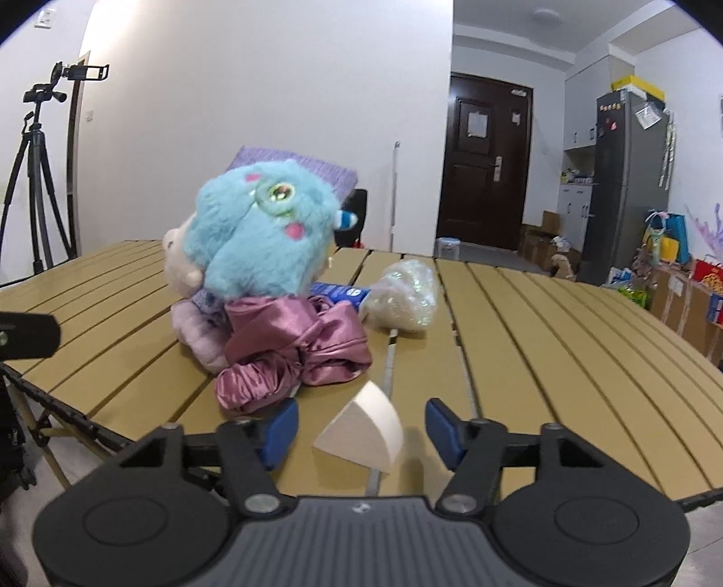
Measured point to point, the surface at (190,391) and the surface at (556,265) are 337.1 centimeters apart.
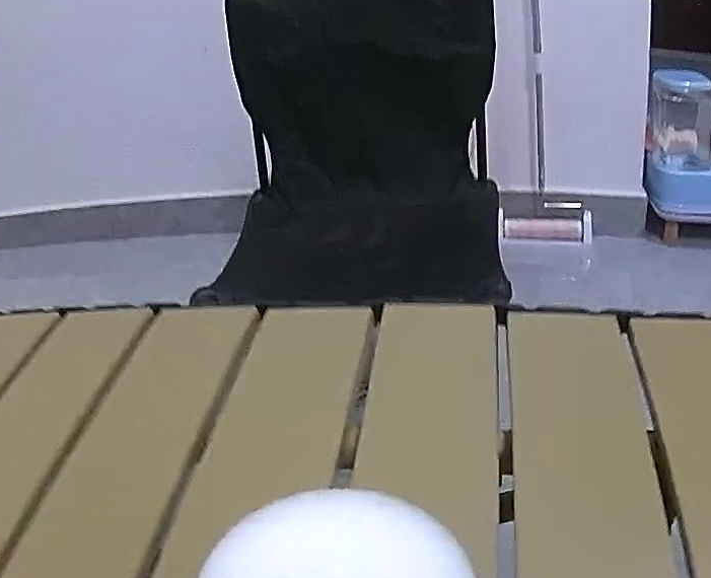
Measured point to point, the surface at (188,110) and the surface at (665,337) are 144.3 centimeters apart.
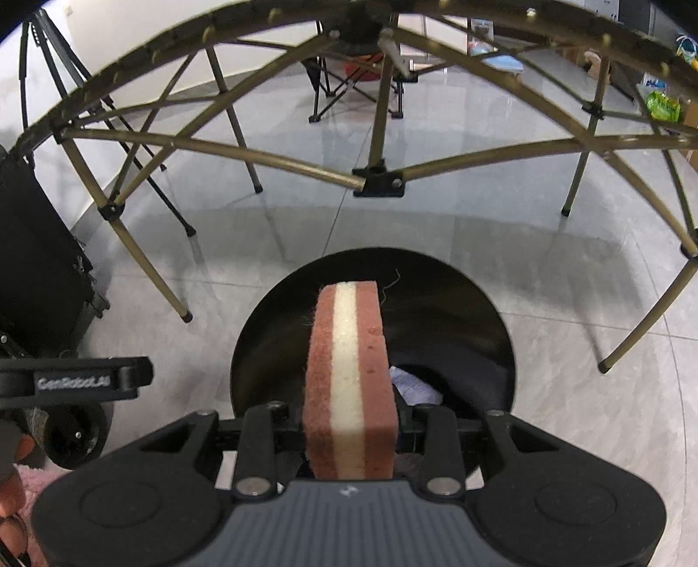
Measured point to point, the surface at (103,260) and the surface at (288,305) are 91.5 centimeters apart.
